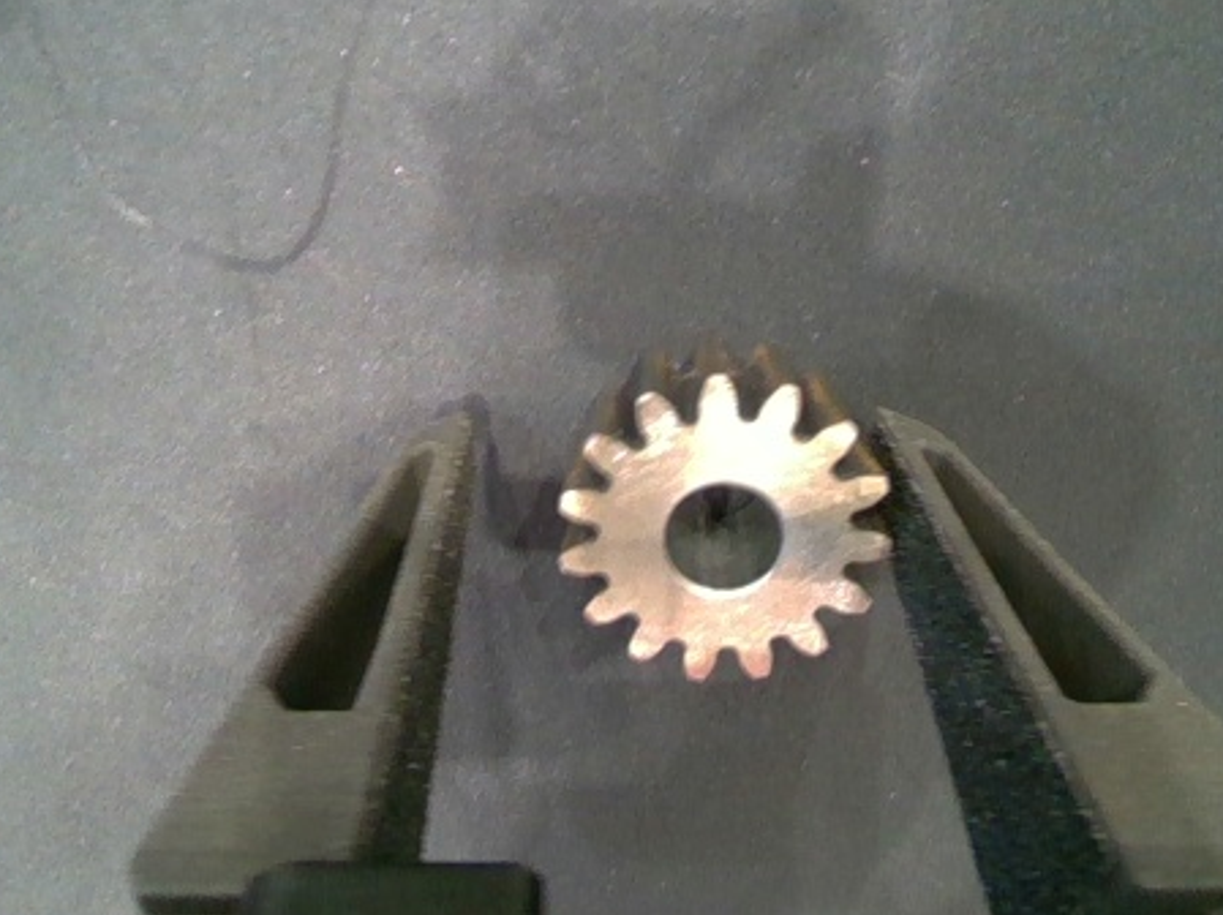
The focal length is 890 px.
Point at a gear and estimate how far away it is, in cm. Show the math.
Location: (723, 461)
Opposite edges: (594, 477), (844, 569)
Span in pixels = √((844 - 594)² + (569 - 477)²) = 266 px
Real span ≈ 3.3 cm
Depth = focal length × real span / span in pixels = 890 × 3.3 / 266 = 11.0 cm
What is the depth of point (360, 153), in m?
0.122
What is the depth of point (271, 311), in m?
0.131
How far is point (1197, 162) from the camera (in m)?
0.114
